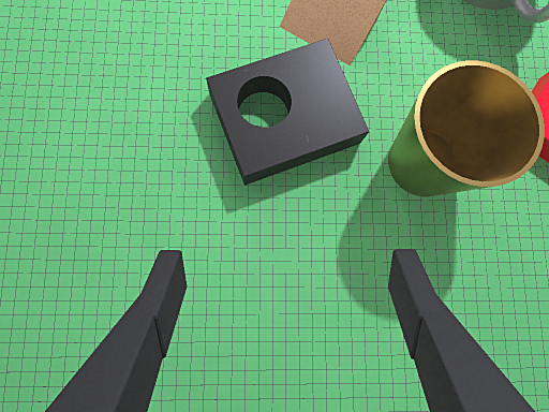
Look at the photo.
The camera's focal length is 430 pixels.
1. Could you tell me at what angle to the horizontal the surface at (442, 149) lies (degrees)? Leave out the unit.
0
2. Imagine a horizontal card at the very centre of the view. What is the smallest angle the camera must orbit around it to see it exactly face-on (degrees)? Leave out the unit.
11
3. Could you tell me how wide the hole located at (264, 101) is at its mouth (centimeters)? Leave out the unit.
4
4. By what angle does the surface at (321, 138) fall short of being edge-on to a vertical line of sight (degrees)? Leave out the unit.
90
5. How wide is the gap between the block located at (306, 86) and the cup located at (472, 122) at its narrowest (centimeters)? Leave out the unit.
2
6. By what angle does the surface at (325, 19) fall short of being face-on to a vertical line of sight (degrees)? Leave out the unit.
36
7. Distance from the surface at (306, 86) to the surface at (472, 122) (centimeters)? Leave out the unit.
12
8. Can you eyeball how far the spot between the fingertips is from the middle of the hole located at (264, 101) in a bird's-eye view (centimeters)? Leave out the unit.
12
